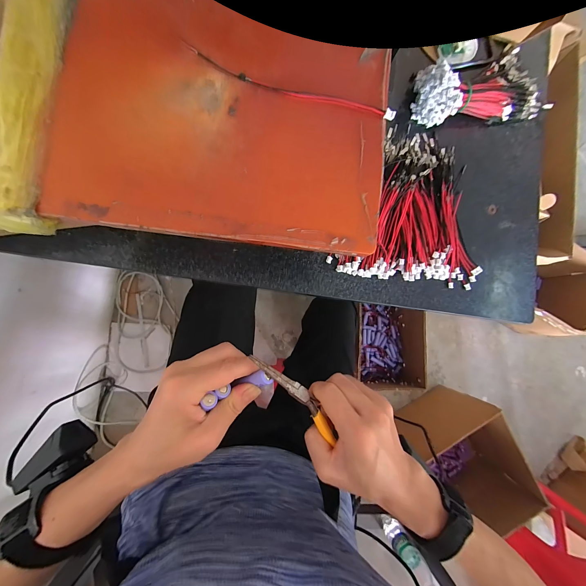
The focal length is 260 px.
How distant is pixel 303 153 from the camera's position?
0.590 ft

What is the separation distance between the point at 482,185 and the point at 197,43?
355 mm

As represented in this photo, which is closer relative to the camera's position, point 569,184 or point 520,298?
point 520,298

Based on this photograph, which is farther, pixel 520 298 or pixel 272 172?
pixel 520 298

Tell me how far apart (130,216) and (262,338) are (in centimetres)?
90.8

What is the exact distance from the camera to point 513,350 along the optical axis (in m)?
1.234

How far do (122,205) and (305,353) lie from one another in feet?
1.445

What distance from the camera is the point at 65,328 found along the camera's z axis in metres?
0.757

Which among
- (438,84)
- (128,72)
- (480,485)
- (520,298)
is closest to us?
(128,72)

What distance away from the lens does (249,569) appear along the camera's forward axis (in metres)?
0.183

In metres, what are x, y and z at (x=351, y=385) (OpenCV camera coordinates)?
(0.053, 0.084, 0.234)

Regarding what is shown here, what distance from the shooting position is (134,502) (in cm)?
33.4

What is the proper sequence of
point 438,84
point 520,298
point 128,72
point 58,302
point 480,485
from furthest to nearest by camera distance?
point 480,485
point 58,302
point 520,298
point 438,84
point 128,72

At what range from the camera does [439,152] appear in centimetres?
32.6

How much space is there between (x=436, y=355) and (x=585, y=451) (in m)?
0.784

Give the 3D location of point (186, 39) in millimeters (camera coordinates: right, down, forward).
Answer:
(-72, -172, 174)

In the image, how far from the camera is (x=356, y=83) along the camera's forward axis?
0.189m

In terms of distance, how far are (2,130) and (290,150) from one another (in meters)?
0.174

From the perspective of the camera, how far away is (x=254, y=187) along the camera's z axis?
17.4 centimetres

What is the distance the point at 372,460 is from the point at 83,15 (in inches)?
14.61

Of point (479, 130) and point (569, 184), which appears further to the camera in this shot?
point (569, 184)

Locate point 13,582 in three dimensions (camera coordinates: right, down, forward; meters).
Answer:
(-0.209, 0.216, 0.192)

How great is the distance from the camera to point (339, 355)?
52.4cm
